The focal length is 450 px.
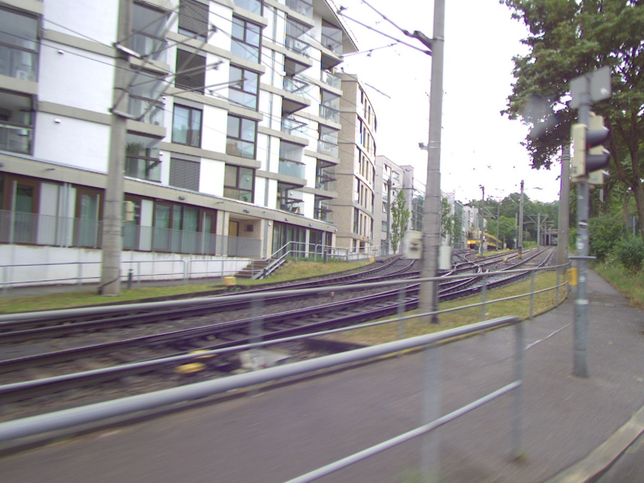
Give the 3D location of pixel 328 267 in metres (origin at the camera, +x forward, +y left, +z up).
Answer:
(24.53, -0.36, -1.33)

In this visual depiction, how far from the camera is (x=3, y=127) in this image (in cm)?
1922

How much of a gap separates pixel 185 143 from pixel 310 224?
11437mm

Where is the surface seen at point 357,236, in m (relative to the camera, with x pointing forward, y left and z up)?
(43.63, -3.41, 0.53)

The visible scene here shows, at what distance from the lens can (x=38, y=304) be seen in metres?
11.6

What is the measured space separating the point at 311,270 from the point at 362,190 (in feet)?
83.0

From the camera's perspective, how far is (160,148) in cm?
2417

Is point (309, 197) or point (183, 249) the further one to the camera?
point (309, 197)

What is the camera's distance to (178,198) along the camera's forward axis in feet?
72.8

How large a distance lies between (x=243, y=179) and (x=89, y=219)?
392 inches

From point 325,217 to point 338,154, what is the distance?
7.89 metres

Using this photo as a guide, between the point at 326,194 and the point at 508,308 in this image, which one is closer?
the point at 508,308

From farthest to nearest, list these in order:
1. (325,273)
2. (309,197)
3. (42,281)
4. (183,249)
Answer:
(309,197)
(325,273)
(183,249)
(42,281)

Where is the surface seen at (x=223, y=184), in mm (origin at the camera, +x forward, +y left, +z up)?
(26277, 5604, 3122)

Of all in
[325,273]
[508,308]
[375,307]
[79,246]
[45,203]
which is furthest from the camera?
[325,273]

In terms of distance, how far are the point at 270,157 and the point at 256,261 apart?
9735 millimetres

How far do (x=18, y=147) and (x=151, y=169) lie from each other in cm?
612

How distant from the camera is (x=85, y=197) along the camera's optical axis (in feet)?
62.1

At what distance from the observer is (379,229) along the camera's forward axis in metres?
65.1

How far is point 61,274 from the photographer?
1562 centimetres

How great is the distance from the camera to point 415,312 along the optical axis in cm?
936

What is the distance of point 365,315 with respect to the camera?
992 centimetres

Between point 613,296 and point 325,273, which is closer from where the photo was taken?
point 613,296
